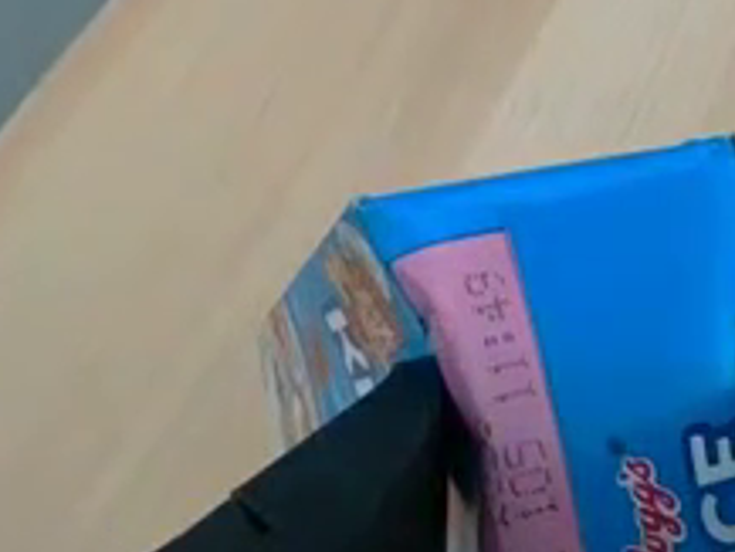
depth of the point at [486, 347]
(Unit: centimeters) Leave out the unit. 9.6
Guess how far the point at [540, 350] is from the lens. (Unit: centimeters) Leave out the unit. 9.6
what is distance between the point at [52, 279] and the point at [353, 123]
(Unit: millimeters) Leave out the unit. 80
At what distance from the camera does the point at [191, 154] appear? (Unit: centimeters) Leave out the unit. 27.6
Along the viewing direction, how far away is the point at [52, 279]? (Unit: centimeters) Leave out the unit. 26.3
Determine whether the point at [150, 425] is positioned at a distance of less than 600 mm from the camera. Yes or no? yes
